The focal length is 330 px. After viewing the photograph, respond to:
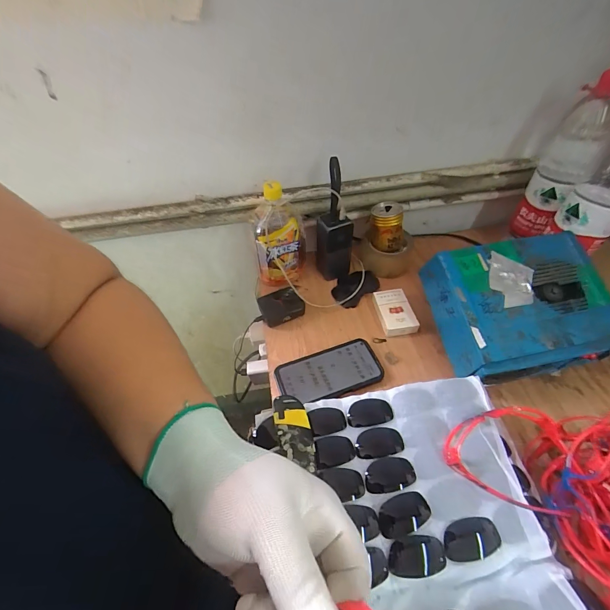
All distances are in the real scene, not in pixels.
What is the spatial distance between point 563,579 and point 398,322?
36.1 centimetres

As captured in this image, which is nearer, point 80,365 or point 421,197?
point 80,365

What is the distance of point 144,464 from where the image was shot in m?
0.227

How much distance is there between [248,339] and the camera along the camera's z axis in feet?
2.275

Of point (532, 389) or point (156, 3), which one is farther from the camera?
point (532, 389)

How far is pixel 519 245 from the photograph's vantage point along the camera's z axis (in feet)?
1.717

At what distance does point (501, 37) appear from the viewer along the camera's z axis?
0.432m

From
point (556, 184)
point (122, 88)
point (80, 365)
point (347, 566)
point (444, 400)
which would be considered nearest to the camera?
point (347, 566)

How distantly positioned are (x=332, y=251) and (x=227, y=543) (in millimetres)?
521

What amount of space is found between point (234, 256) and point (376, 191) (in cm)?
32.3

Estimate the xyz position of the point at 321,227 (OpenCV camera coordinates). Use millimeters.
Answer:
(28, -137, 587)

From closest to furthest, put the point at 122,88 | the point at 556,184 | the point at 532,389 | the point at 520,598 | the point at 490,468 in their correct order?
the point at 520,598 → the point at 490,468 → the point at 122,88 → the point at 532,389 → the point at 556,184

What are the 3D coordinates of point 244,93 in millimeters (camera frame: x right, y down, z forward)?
(-91, -317, 502)

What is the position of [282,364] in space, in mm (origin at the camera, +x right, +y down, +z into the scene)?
(-37, 98, 544)

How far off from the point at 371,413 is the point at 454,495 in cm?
12.1

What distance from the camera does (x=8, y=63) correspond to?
429 millimetres

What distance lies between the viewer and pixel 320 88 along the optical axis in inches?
18.44

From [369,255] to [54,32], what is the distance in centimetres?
55.4

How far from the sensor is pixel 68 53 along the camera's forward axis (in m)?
0.425

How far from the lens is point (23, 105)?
0.466m

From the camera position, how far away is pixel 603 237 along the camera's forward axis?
0.556 metres

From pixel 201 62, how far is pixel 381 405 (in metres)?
0.498

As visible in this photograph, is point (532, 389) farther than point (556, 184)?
No
